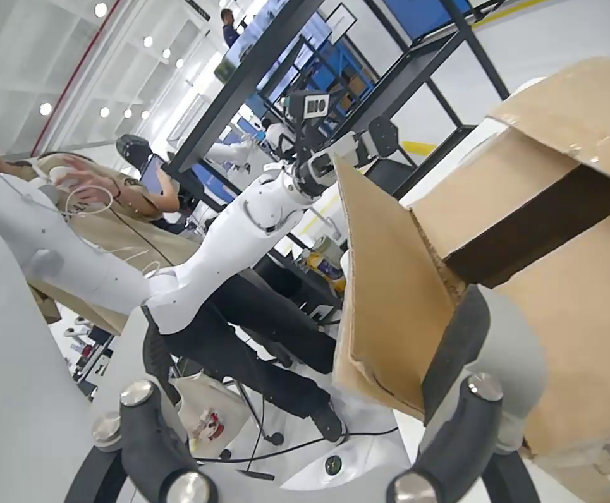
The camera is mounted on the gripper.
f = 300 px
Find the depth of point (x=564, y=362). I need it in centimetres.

About 14.7 cm.

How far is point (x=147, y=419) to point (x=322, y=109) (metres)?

They're about 0.527 m apart.

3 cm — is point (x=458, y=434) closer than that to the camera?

No.

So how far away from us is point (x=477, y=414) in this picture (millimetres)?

Point (x=477, y=414) sits about 65 mm away.

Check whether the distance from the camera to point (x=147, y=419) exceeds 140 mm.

No.

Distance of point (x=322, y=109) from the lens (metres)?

Maybe 0.519 m.

